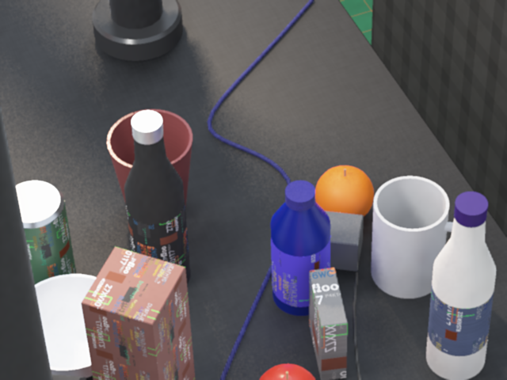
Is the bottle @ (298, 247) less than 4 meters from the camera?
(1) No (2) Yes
2
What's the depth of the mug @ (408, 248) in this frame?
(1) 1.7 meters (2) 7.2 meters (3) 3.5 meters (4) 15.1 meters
1
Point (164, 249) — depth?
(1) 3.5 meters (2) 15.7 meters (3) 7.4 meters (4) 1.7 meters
4
